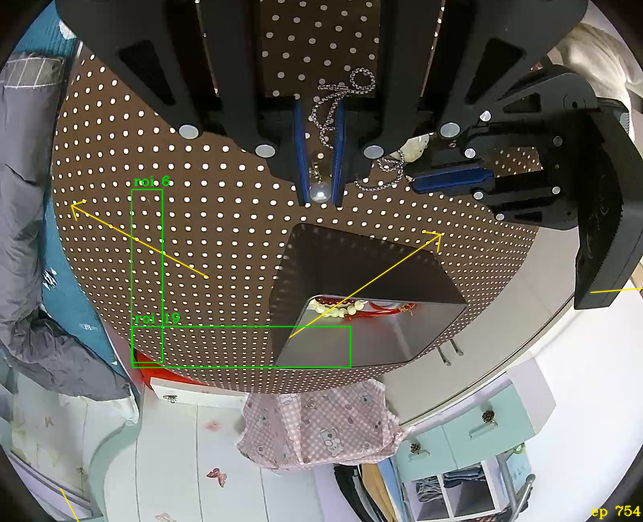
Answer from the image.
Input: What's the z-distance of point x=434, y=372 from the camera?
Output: 80.6 centimeters
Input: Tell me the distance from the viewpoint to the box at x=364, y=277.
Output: 15.1 centimeters
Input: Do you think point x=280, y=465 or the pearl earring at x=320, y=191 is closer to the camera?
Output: The pearl earring at x=320, y=191
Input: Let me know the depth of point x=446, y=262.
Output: 23.8 centimeters
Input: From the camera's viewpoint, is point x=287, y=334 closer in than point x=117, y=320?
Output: Yes
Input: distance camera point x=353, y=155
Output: 8.2 centimeters
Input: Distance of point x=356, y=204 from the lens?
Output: 17.4 centimeters
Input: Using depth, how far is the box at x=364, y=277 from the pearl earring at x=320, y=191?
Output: 6.0 centimeters
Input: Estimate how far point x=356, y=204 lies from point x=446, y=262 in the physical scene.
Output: 13.0 centimeters
